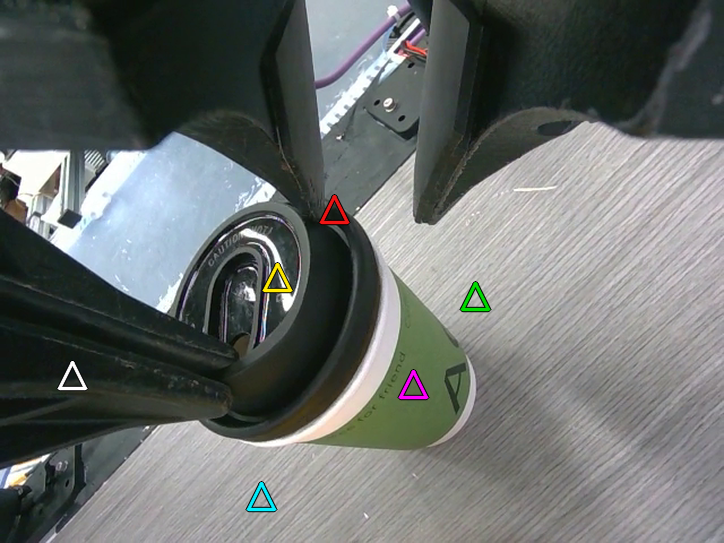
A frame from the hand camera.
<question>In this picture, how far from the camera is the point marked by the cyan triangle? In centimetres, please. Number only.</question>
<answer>27.4</answer>
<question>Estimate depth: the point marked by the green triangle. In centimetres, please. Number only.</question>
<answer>24.6</answer>
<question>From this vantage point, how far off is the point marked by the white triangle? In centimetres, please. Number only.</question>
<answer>9.2</answer>
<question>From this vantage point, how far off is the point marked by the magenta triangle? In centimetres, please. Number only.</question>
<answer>15.7</answer>
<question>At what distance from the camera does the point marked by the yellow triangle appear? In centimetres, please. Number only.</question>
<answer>14.4</answer>
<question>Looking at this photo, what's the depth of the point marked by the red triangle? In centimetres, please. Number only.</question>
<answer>15.1</answer>
